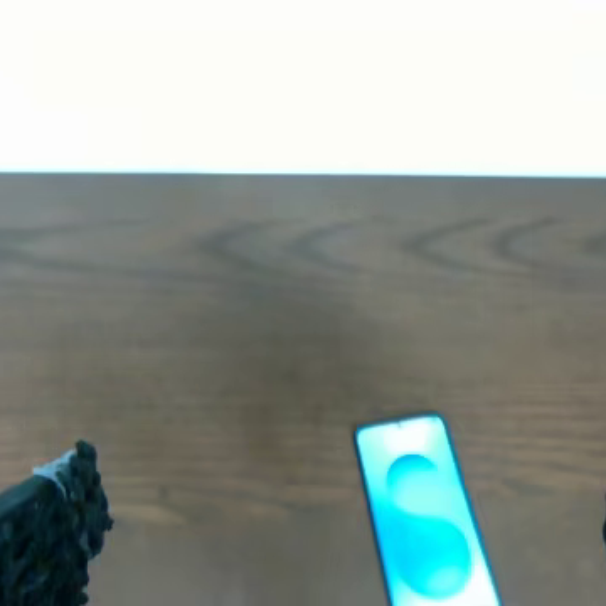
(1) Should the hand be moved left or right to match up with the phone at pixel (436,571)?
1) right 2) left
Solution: 1
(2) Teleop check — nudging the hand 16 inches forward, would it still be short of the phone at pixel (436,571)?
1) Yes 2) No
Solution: 2
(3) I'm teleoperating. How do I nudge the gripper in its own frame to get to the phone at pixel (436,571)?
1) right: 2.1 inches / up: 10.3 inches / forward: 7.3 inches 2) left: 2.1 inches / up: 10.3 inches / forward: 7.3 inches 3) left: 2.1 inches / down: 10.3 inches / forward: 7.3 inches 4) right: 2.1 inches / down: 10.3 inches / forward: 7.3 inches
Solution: 4
